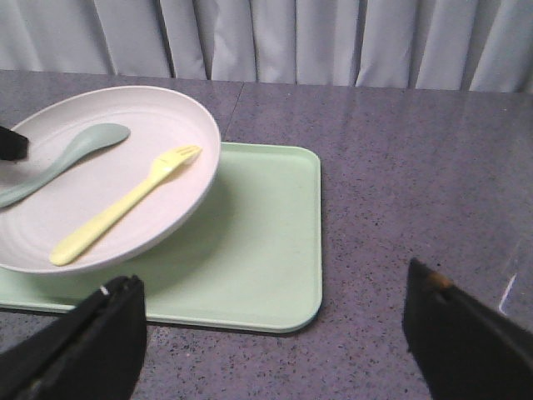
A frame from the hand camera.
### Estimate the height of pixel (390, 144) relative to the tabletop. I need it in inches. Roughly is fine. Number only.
0

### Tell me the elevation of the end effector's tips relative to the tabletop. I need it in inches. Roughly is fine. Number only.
7

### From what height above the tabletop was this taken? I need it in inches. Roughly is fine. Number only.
11

